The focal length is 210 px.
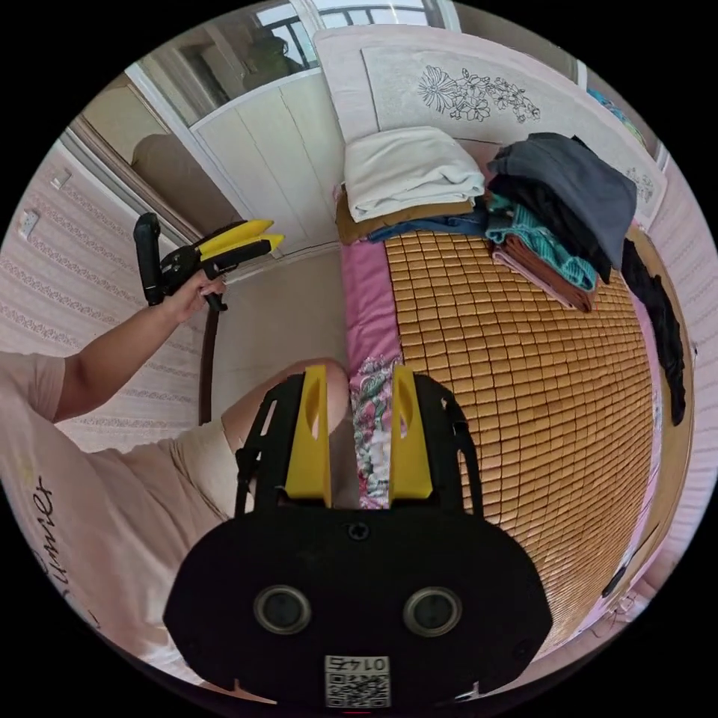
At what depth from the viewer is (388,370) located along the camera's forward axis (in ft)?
1.210

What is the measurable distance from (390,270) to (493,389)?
0.997 feet

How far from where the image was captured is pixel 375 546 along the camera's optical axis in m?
0.041

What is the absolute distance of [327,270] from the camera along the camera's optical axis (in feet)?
3.342

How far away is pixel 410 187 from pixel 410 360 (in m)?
0.322

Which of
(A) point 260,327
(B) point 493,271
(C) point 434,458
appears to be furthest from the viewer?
(A) point 260,327

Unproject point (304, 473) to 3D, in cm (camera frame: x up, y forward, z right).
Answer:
(-3.6, 6.5, -1.9)

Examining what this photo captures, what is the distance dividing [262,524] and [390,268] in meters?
0.448

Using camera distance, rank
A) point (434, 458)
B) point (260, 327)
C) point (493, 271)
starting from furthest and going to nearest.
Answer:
point (260, 327)
point (493, 271)
point (434, 458)

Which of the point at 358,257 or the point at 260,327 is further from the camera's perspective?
the point at 260,327

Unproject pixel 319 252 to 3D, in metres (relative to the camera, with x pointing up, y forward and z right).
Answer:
(0.627, 1.049, -0.220)

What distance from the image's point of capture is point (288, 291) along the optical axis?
102.8 centimetres

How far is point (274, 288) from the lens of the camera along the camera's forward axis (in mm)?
1048

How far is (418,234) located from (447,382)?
0.331 m

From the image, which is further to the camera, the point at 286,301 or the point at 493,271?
the point at 286,301

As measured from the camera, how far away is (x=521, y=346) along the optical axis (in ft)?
1.087

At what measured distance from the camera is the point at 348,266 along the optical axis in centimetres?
43.6

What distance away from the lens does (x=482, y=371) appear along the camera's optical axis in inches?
13.21

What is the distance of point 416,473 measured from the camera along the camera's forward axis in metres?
0.063

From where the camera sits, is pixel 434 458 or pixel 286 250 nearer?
pixel 434 458

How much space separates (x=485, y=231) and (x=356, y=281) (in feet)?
1.008

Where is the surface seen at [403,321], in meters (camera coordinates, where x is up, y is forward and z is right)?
(0.081, 0.377, 0.081)

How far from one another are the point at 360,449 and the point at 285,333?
0.768 m
